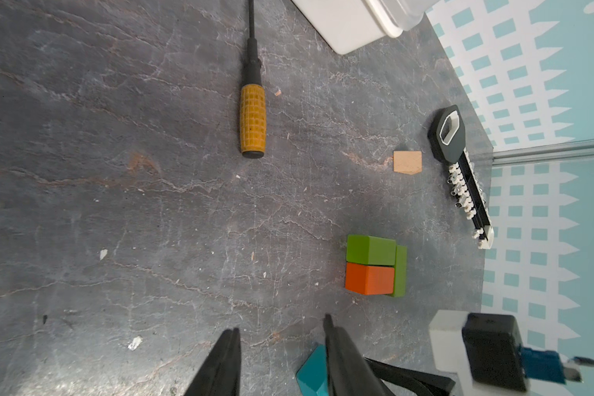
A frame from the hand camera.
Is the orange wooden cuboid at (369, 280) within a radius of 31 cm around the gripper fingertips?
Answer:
yes
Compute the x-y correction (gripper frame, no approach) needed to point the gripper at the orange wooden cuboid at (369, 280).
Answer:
10.1 cm to the right, then 12.0 cm down
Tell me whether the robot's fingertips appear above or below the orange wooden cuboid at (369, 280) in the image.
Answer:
below
